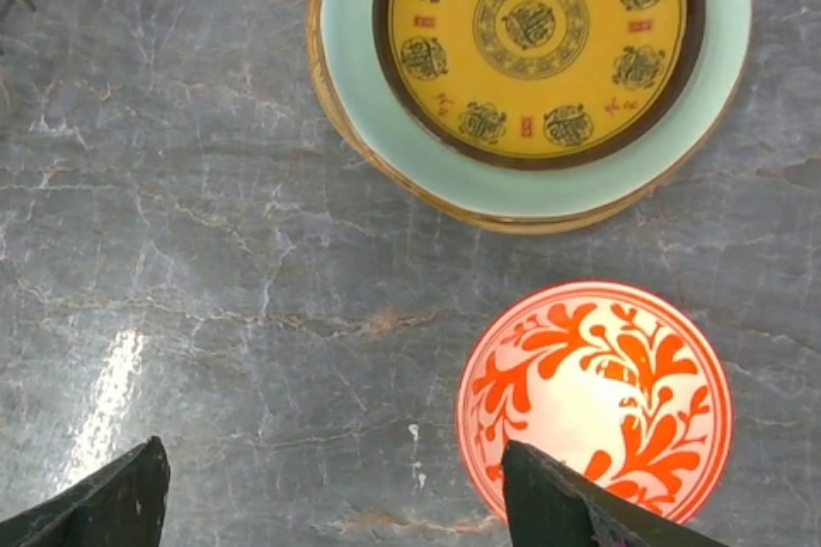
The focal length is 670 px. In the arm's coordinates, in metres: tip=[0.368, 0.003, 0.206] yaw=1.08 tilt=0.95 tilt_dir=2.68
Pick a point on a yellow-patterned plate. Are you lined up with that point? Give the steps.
Yellow-patterned plate: at (540, 62)
Where the gripper would land if lowered vertically: (355, 440)
Error right in the image ≈ 0.091 m
Error up in the image ≈ 0.181 m
Image right, in the arm's axes = (cos(yaw), sin(yaw)) = (cos(1.08), sin(1.08)) = (0.471, 0.882)
Image up, in the arm's axes = (-sin(yaw), cos(yaw)) = (-0.882, 0.471)
Move = error right × image right + error up × image up = 0.091 × (0.471, 0.882) + 0.181 × (-0.882, 0.471) = (-0.117, 0.166) m
Goal = tip + move = (0.368, 0.003) + (-0.117, 0.166) = (0.251, 0.169) m
Length of the move = √((-0.117)² + 0.166²) = 0.203 m
Lined up (within 0.02 m)? 0.203 ≥ 0.02, so no
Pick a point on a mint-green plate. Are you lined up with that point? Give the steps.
Mint-green plate: at (488, 196)
Where the gripper would land if lowered vertically: (355, 440)
Error right in the image ≈ 0.064 m
Error up in the image ≈ 0.114 m
Image right, in the arm's axes = (cos(yaw), sin(yaw)) = (cos(1.08), sin(1.08)) = (0.471, 0.882)
Image up, in the arm's axes = (-sin(yaw), cos(yaw)) = (-0.882, 0.471)
Move = error right × image right + error up × image up = 0.064 × (0.471, 0.882) + 0.114 × (-0.882, 0.471) = (-0.070, 0.110) m
Goal = tip + move = (0.368, 0.003) + (-0.070, 0.110) = (0.298, 0.113) m
Length of the move = √((-0.070)² + 0.110²) = 0.130 m
Lined up (within 0.02 m)? 0.130 ≥ 0.02, so no
